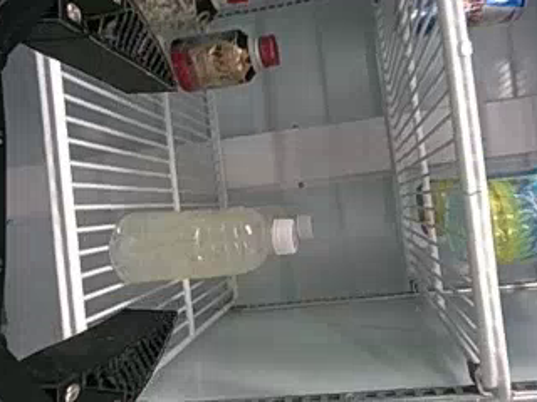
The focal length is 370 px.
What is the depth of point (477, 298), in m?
0.224
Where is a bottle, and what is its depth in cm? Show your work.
Pixel: (190, 245)
Edges: (109, 249), (297, 237)
Size in pixels = √((297 - 109)² + (249 - 237)²) = 188 px
Real size ≈ 15.9 cm
Distance = focal length · real size / size in pixels = 370 · 15.9 / 188 = 31.3 cm
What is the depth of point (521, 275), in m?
0.539
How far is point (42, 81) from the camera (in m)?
0.256
